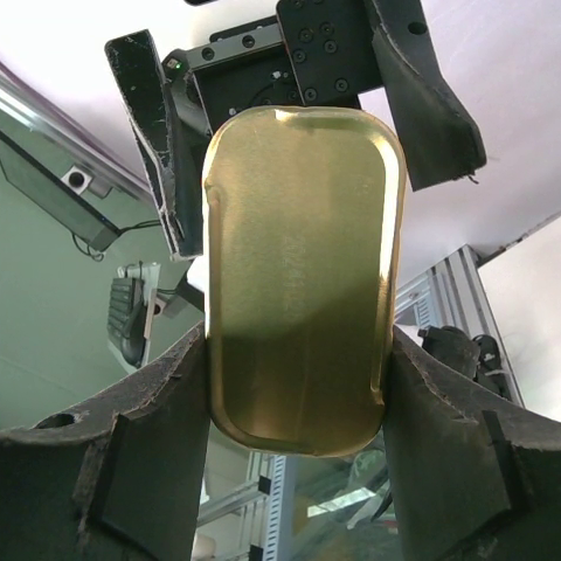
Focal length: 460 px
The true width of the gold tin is 0.048 metres.
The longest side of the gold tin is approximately 0.092 metres.
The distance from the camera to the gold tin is 0.112 metres.
